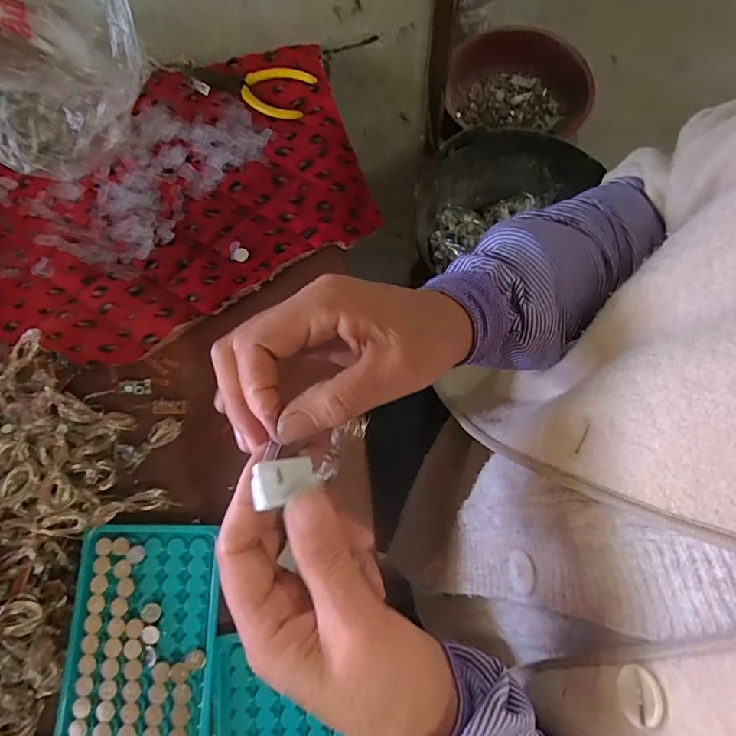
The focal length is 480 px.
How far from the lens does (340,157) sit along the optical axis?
415 millimetres

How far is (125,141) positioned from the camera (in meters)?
0.42

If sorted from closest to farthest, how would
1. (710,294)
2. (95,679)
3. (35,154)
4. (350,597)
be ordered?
1. (350,597)
2. (710,294)
3. (95,679)
4. (35,154)

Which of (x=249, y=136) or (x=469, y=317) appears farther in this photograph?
(x=249, y=136)

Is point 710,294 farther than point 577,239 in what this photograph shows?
No

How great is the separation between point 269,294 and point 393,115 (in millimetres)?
302

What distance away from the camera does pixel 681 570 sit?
211 mm

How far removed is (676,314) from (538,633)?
0.657 feet

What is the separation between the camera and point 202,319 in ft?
1.24

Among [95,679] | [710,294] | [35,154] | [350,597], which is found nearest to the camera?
[350,597]

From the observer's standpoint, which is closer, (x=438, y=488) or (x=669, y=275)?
(x=669, y=275)

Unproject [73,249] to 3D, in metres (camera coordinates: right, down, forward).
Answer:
(-0.248, -0.100, 0.398)

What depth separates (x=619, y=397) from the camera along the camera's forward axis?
9.49 inches

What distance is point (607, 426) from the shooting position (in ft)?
0.80

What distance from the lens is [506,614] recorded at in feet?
1.05

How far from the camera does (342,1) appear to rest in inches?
16.36

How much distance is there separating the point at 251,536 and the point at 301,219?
26.6cm

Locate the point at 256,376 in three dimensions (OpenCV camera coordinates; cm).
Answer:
(-5.1, 0.4, 21.8)

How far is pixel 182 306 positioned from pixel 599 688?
1.164 feet

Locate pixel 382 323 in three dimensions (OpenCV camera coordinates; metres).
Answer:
(0.007, -0.021, 0.229)

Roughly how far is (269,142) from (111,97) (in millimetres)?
131

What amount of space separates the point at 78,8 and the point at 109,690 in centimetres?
50.2

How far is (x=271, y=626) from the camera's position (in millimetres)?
204
